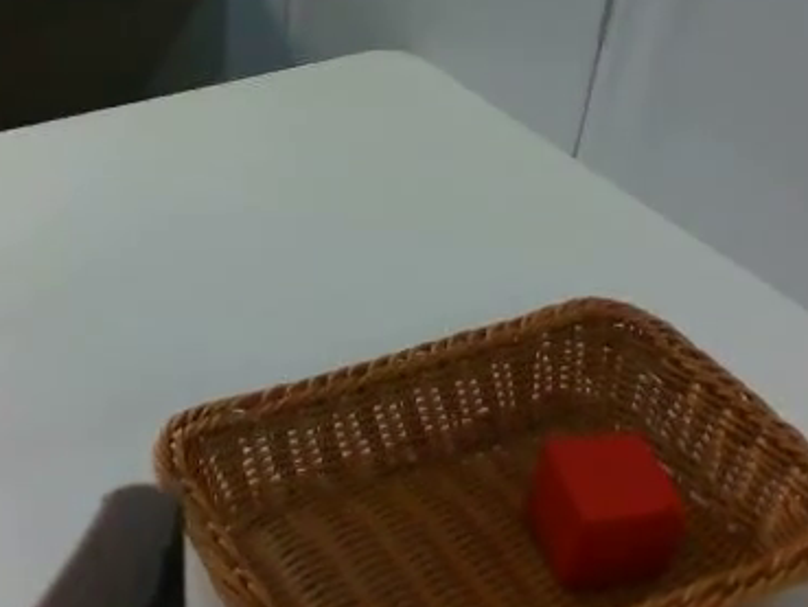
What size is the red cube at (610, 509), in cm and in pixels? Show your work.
Physical size ≈ 7.1 cm
Opposite edges: (530, 516), (681, 504)
Size in the image = √((681 − 530)² + (516 − 504)²) = 151 px
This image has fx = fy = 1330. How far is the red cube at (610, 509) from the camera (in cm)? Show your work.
Distance = focal length × physical size / size in the image = 1330 × 7.1 / 151 = 62.5 cm
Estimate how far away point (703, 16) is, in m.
0.852
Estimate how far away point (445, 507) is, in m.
0.657
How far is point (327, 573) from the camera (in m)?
0.617
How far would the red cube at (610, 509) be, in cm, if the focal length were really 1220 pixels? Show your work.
Distance = focal length × physical size / size in the image = 1220 × 7.1 / 151 = 57.4 cm
